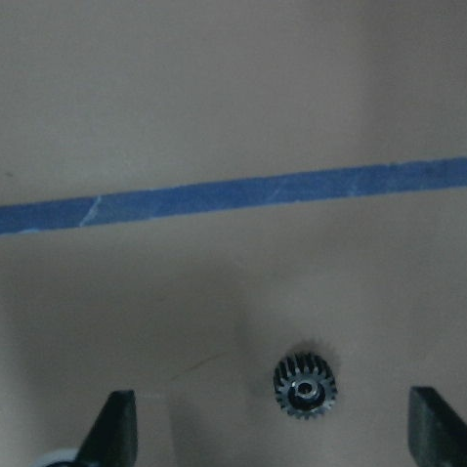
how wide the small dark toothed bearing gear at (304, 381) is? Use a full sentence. Edge to edge, the small dark toothed bearing gear at (304, 381) spans 22 millimeters.
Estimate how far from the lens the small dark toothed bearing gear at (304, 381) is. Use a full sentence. The small dark toothed bearing gear at (304, 381) lies at roughly 163 millimeters from the camera.
